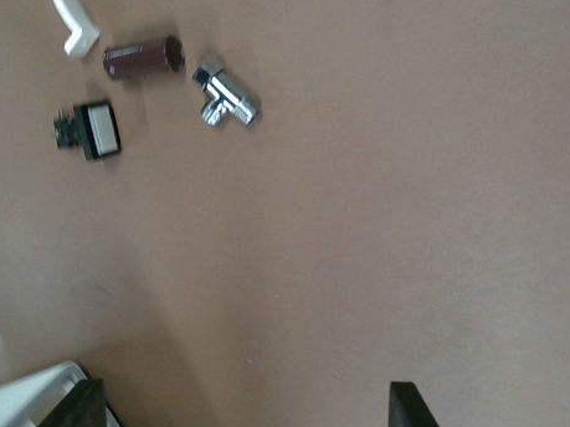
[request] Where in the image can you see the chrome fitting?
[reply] (222, 97)
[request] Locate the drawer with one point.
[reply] drawer not found
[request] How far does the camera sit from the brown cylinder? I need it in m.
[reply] 0.387 m
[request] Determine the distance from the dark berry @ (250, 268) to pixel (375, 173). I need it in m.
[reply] not in the image
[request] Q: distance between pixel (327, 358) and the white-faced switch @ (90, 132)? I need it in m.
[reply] 0.299 m
